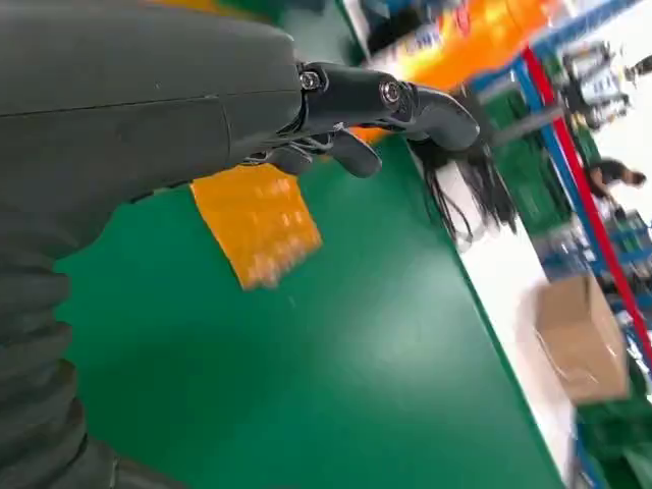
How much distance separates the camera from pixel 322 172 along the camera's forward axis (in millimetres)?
506

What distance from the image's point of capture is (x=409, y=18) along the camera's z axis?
2.284 ft

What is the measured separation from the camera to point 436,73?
1.464 ft

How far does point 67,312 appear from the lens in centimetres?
26.4

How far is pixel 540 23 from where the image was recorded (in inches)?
16.12

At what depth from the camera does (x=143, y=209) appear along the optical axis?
323mm
